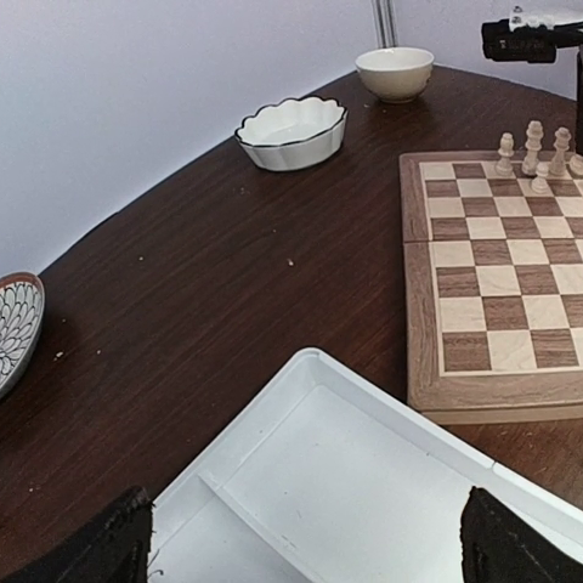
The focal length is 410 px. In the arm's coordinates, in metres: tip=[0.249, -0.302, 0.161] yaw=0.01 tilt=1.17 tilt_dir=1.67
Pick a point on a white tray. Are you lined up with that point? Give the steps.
White tray: at (332, 485)
Where the gripper would land, going straight down: (359, 565)
Offset right in the picture ≈ -0.014 m
Offset up in the picture ≈ 0.051 m
Picture right, in the arm's axes = (cos(yaw), sin(yaw)) = (cos(0.01), sin(0.01)) = (1.000, 0.010)
Picture up, in the arm's axes = (-sin(yaw), cos(yaw)) = (-0.010, 1.000)
Move = offset right · picture right + offset up · picture up = -0.014 · (1.000, 0.010) + 0.051 · (-0.010, 1.000) = (-0.015, 0.051) m
Target = tip + move = (0.249, -0.302) + (-0.015, 0.051) = (0.234, -0.251) m
Distance to move = √((-0.015)² + 0.051²) = 0.053 m
Lined up (within 0.02 m)? 0.053 ≥ 0.02, so no
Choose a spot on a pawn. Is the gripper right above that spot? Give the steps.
Pawn: at (539, 185)
Where the gripper would land, going straight down: (359, 565)
Offset right in the picture ≈ 0.195 m
Offset up in the picture ≈ 0.276 m
Picture right, in the arm's axes = (cos(yaw), sin(yaw)) = (cos(0.01), sin(0.01)) = (1.000, 0.010)
Picture up, in the arm's axes = (-sin(yaw), cos(yaw)) = (-0.010, 1.000)
Move = offset right · picture right + offset up · picture up = 0.195 · (1.000, 0.010) + 0.276 · (-0.010, 1.000) = (0.192, 0.278) m
Target = tip + move = (0.249, -0.302) + (0.192, 0.278) = (0.441, -0.024) m
Distance to move = √(0.192² + 0.278²) = 0.338 m
Lined up (within 0.02 m)? 0.338 ≥ 0.02, so no
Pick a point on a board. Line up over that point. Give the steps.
Board: at (544, 296)
Where the gripper would land, going straight down: (359, 565)
Offset right in the picture ≈ 0.148 m
Offset up in the picture ≈ 0.156 m
Picture right, in the arm's axes = (cos(yaw), sin(yaw)) = (cos(0.01), sin(0.01)) = (1.000, 0.010)
Picture up, in the arm's axes = (-sin(yaw), cos(yaw)) = (-0.010, 1.000)
Move = offset right · picture right + offset up · picture up = 0.148 · (1.000, 0.010) + 0.156 · (-0.010, 1.000) = (0.146, 0.157) m
Target = tip + move = (0.249, -0.302) + (0.146, 0.157) = (0.395, -0.145) m
Distance to move = √(0.146² + 0.157²) = 0.214 m
Lined up before moving (within 0.02 m)? 0.214 ≥ 0.02, so no
